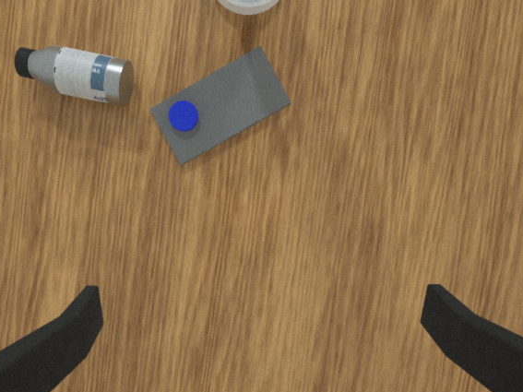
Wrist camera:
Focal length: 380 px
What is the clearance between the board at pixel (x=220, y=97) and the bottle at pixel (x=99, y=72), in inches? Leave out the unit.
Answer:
1.0
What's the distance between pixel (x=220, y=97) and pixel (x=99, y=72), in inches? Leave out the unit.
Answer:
5.1
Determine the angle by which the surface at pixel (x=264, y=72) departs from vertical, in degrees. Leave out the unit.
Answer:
90
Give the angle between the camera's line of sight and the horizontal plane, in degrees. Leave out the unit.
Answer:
86
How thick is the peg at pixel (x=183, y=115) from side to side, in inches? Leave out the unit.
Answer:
1.3
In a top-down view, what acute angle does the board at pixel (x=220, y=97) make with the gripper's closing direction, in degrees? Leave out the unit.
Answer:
29
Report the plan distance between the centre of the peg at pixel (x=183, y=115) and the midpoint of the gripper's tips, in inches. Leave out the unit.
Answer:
5.7
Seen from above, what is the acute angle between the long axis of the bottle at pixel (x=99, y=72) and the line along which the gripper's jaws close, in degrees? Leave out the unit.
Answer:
12
